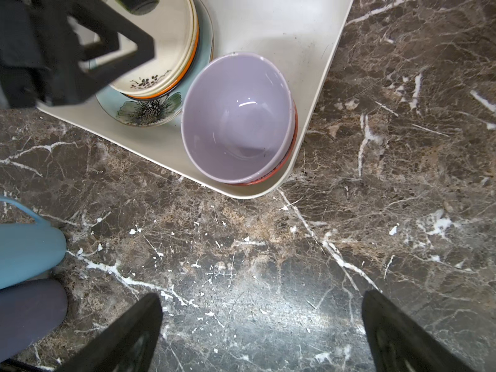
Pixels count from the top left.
Operator: Gripper needs to face the teal flower-painted plate seen at (149,109). What's the shift across and up/down?
Robot: Slide 6.3 inches to the left and 1.7 inches up.
Operator: how far is the teal flower-painted plate seen at (149,109) in front of gripper along the direction its pointing
Robot: Close to 10.0 inches.
